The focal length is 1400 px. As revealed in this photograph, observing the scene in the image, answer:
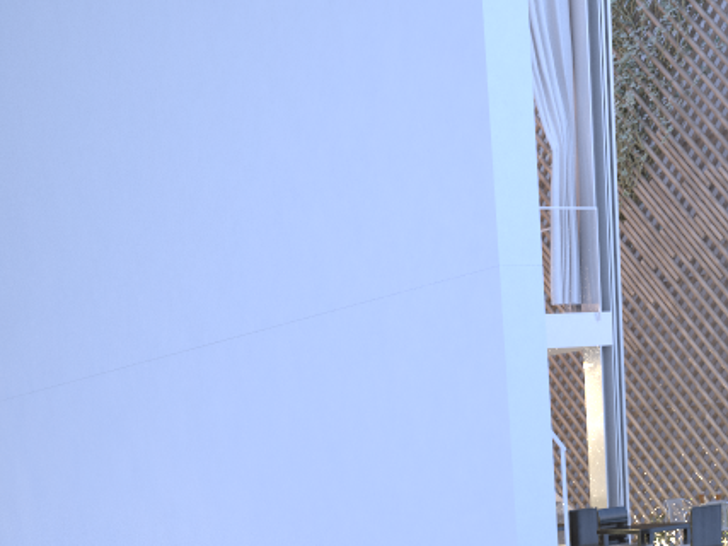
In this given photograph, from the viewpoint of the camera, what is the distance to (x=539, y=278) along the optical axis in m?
5.68

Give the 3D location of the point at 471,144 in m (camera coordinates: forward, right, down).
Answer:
(5.75, 0.39, -0.42)

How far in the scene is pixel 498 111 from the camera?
567cm

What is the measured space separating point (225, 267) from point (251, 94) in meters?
0.79

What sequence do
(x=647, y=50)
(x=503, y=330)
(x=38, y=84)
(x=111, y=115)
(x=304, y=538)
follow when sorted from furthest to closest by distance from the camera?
1. (x=647, y=50)
2. (x=38, y=84)
3. (x=111, y=115)
4. (x=304, y=538)
5. (x=503, y=330)

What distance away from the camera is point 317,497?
22.7 ft

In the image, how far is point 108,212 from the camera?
29.3 feet

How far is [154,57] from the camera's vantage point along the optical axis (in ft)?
26.9

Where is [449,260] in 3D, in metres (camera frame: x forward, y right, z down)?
(5.89, 0.32, -0.05)

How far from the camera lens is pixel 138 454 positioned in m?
8.88

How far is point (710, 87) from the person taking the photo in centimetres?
999

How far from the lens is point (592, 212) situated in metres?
8.24

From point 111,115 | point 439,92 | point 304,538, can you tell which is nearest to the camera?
point 439,92

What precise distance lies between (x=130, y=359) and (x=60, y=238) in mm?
1144

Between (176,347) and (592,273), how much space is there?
7.37ft

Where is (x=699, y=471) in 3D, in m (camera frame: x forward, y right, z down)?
(9.87, 2.25, 1.18)

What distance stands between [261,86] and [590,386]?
2.34m

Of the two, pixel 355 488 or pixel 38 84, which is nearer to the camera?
pixel 355 488

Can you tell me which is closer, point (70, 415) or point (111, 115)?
point (111, 115)

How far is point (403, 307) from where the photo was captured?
619 cm

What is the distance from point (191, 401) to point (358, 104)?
227cm

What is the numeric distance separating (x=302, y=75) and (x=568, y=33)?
2.05 meters

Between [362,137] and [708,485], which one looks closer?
[362,137]
